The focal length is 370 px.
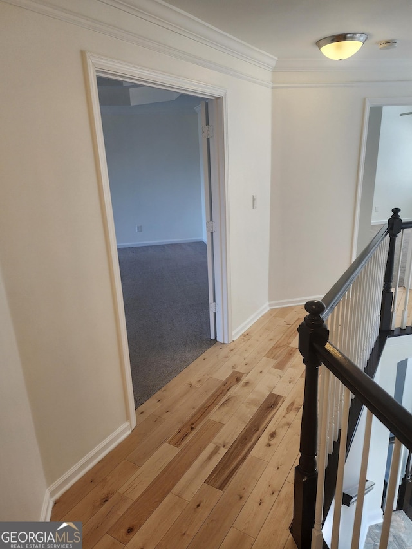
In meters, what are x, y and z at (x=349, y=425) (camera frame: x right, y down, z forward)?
(0.81, 0.85, 2.09)

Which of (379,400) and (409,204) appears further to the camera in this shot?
(409,204)

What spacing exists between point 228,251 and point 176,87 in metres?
1.36

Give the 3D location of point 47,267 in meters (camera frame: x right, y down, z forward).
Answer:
(-0.74, -0.03, 1.73)

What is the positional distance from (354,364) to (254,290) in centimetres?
276

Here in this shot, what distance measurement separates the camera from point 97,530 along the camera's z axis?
69.0 inches

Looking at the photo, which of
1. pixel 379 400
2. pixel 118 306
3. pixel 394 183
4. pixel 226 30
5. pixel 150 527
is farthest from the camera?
pixel 394 183

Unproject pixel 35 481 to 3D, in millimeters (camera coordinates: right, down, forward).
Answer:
(-781, 948, 1701)

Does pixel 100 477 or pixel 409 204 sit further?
pixel 409 204

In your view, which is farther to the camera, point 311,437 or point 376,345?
point 376,345

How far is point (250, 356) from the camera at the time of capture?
3.25 m

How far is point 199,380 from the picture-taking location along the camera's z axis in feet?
9.60

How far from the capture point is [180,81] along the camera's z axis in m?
2.43

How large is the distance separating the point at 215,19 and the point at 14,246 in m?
1.94

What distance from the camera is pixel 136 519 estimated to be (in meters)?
1.81

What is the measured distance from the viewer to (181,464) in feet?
6.97

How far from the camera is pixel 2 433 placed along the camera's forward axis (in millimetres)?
1410

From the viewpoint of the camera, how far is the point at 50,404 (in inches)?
72.2

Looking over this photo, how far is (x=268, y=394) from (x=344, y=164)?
2590 mm

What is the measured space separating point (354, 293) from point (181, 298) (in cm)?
289

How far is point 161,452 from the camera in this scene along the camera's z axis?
7.27ft

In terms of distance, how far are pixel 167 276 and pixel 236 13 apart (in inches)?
149

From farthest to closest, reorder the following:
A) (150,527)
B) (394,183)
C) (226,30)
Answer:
(394,183) → (226,30) → (150,527)
